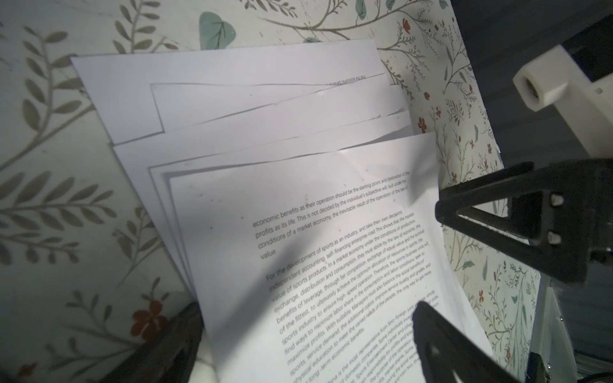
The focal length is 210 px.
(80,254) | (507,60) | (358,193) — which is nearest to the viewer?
(80,254)

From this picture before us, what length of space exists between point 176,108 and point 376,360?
7.65 inches

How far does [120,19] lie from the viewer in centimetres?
9.4

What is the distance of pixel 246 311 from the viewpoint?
10.9 cm

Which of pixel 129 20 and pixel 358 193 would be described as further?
pixel 358 193

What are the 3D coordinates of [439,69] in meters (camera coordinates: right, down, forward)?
(0.168, -0.145, 0.271)

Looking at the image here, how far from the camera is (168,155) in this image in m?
0.098

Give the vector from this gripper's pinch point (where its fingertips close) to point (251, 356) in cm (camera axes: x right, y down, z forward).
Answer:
(-2.7, 2.7, 1.4)

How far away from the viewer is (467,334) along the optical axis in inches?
8.97

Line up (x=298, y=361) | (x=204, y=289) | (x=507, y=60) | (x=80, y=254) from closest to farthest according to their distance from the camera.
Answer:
1. (x=80, y=254)
2. (x=204, y=289)
3. (x=298, y=361)
4. (x=507, y=60)

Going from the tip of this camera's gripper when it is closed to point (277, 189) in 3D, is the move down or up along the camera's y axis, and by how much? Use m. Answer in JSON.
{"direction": "up", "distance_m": 0.052}

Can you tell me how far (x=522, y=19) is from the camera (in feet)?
1.079

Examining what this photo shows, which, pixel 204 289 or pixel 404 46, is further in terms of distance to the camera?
pixel 404 46

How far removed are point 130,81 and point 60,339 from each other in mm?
95

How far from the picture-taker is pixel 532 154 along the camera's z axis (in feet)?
1.289

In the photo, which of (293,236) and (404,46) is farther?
(404,46)

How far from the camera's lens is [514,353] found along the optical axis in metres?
0.301

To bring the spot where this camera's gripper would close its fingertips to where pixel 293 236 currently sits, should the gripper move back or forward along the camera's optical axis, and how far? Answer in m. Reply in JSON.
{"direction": "forward", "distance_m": 0.034}

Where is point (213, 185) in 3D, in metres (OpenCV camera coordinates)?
(-0.047, -0.003, 0.107)

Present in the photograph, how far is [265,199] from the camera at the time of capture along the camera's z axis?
0.399ft

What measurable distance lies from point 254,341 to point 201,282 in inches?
1.59

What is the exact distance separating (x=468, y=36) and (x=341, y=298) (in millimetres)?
478

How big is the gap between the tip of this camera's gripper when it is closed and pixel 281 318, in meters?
0.032

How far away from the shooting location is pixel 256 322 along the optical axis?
0.365 ft

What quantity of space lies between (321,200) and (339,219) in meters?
0.020

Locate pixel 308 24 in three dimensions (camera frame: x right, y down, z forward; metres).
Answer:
(0.002, -0.114, 0.156)

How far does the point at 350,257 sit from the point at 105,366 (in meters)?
0.129
